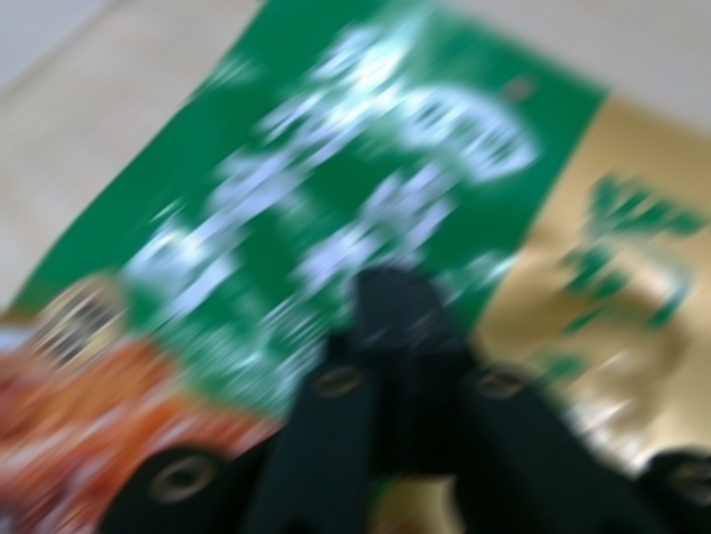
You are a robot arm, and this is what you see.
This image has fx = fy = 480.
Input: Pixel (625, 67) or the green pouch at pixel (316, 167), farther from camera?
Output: Pixel (625, 67).
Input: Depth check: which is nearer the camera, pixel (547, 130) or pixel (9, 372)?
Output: Pixel (9, 372).
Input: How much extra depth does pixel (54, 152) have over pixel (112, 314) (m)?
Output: Around 0.02m.
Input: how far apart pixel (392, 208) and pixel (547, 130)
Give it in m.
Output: Around 0.06m.
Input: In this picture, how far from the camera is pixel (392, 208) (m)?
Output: Around 0.14m.
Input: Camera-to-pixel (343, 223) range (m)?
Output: Around 0.13m.
